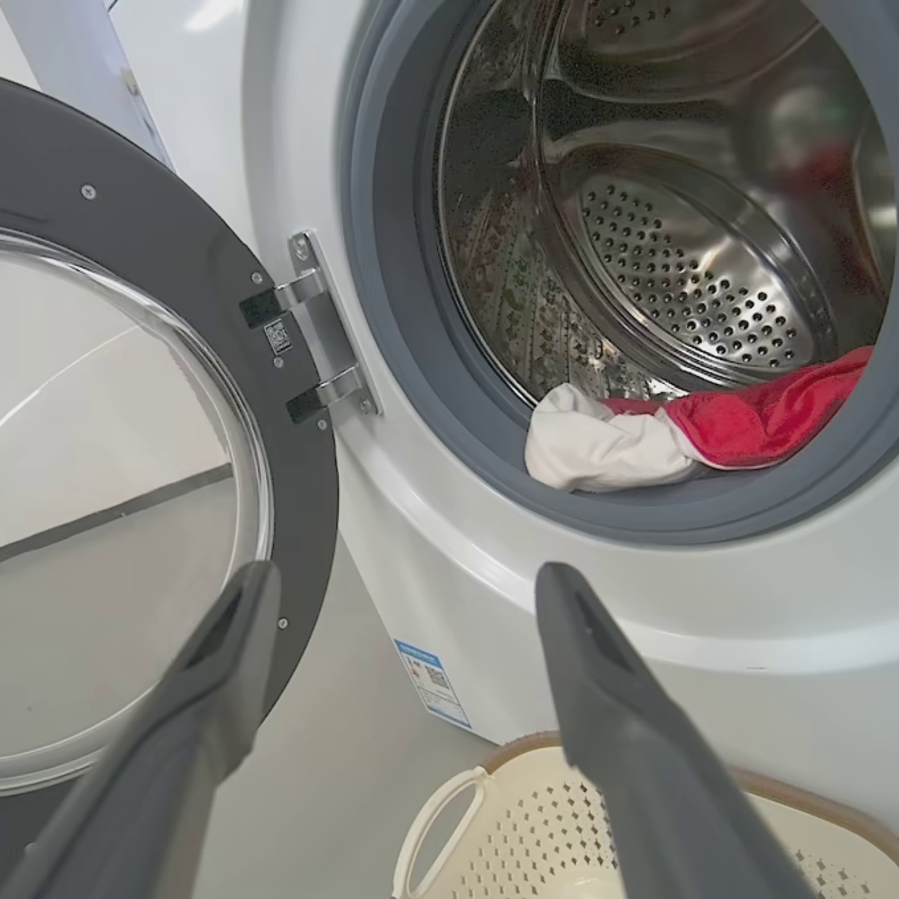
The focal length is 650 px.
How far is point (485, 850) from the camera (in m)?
0.451
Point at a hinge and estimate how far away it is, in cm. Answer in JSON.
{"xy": [272, 306], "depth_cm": 43.7}
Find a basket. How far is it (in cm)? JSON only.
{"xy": [519, 891], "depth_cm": 46.8}
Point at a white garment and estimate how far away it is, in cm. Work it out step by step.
Location: (595, 448)
Edge pixels: (530, 427), (693, 472)
Size in pixels = √((693 - 530)² + (472 - 427)²) = 169 px
Physical size ≈ 10.1 cm
Depth = focal length · physical size / size in pixels = 650 · 10.1 / 169 = 38.8 cm
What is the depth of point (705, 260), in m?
0.574
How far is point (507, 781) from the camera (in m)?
0.462
